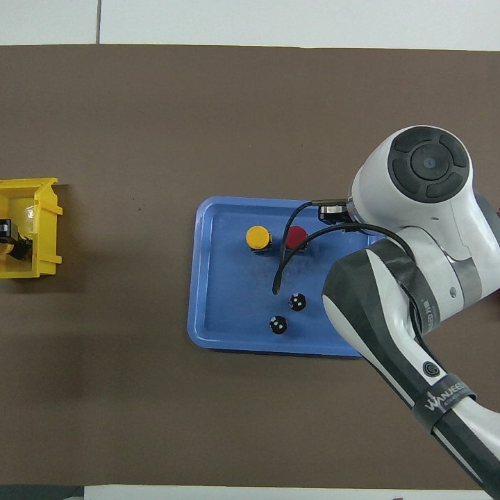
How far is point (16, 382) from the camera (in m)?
0.82
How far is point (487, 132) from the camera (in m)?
0.88
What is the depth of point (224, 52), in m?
0.89
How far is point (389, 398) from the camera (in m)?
0.83
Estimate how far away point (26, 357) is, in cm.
83.7
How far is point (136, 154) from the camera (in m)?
0.88
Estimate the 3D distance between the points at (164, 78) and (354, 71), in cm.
35.5
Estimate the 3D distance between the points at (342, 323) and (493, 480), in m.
0.17
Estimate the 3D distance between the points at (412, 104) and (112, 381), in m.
0.74
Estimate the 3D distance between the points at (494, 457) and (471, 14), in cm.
84.8
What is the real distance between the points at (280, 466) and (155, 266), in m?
0.41
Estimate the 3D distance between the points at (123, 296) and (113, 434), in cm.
23.5
